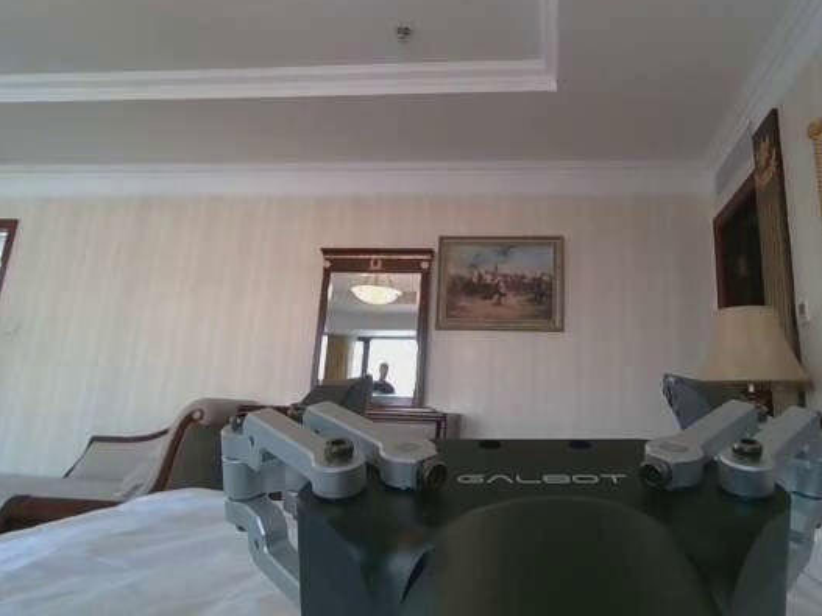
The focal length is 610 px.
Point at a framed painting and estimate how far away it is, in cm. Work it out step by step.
Position in the image: (498, 283)
Edges: (437, 283), (562, 283)
Span in pixels = 562 - 437 = 125 px
Actual span ~ 77.8 cm
Depth = focal length * actual span / span in pixels = 610 * 77.8 / 125 = 379.7 cm
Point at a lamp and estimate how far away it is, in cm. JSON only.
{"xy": [755, 350], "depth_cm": 224.7}
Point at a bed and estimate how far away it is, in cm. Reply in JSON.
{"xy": [125, 554], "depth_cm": 103.8}
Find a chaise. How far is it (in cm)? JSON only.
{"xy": [108, 463], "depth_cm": 363.4}
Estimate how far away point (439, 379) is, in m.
3.705
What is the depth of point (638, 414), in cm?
353.5
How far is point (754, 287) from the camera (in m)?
3.380
